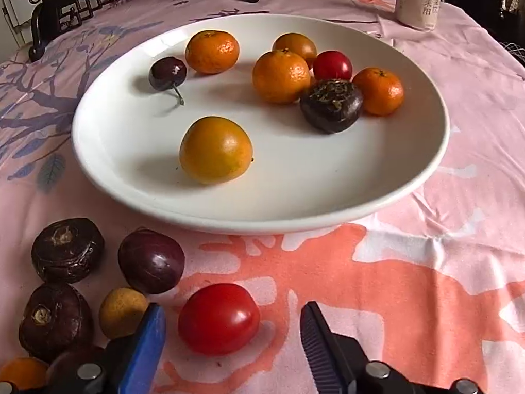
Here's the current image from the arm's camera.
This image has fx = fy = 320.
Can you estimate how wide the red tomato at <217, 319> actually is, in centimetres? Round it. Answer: 3 centimetres.
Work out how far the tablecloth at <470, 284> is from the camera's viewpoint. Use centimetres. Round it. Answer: 13 centimetres.
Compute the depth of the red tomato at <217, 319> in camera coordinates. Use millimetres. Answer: 115 millimetres.
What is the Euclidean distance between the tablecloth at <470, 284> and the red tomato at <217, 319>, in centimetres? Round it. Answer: 13 centimetres.
